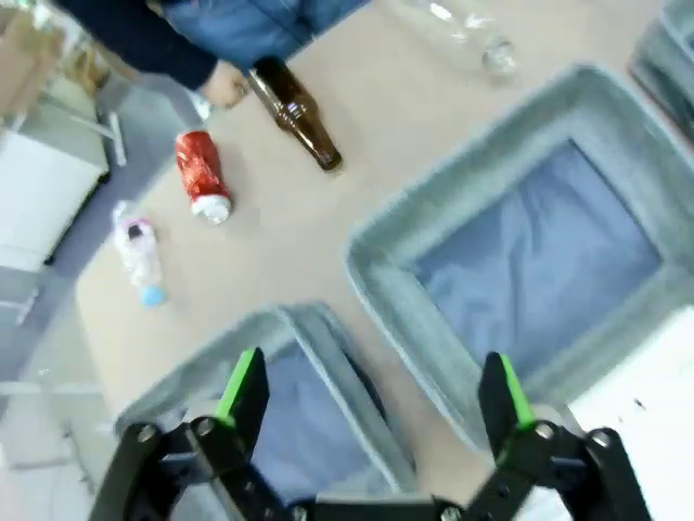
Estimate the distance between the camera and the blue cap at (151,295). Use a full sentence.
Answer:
From the viewpoint of this photo, the blue cap at (151,295) is 48.3 cm away.
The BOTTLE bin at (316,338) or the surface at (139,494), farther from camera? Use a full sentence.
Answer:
Depth comparison of the BOTTLE bin at (316,338) and the surface at (139,494): the farther is the BOTTLE bin at (316,338).
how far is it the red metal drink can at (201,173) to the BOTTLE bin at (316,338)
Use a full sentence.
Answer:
As the crow flies, the red metal drink can at (201,173) to the BOTTLE bin at (316,338) is 27.5 cm.
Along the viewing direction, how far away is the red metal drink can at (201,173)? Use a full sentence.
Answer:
From the viewpoint of this photo, the red metal drink can at (201,173) is 46.7 cm away.
